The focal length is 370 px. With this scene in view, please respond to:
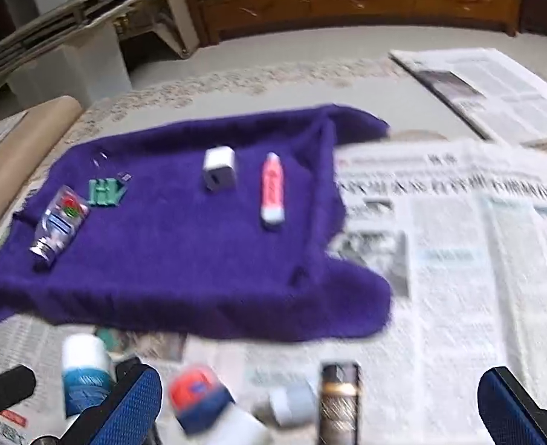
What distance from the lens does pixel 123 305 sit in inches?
9.34

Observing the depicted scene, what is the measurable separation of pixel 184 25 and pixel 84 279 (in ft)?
6.58

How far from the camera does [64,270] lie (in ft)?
1.03

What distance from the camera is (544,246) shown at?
22.8 cm

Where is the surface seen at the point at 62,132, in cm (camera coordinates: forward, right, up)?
(56.2, -36.9, 16.3)

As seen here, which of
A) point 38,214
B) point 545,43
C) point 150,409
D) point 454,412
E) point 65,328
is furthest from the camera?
point 545,43

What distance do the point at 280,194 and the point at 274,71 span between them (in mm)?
298

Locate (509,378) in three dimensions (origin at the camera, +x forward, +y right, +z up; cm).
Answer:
(8.3, 6.6, -4.3)

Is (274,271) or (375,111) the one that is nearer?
(274,271)

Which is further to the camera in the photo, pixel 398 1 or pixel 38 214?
pixel 398 1

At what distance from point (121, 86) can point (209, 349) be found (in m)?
1.74

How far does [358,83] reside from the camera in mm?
450

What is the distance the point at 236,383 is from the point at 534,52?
2.07m

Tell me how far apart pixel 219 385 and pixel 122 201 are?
236 mm

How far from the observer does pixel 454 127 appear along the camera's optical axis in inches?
13.82

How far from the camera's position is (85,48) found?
1292 millimetres

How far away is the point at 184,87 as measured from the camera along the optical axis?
1.819 feet

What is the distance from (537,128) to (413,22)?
70.55 inches

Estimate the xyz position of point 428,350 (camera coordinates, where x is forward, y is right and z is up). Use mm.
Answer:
(201, 93, -76)

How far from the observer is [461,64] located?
45.5cm

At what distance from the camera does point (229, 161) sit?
32.5 centimetres

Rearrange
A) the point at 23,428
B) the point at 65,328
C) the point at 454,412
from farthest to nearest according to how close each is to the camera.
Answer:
the point at 65,328
the point at 23,428
the point at 454,412

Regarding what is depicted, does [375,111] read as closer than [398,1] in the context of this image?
Yes
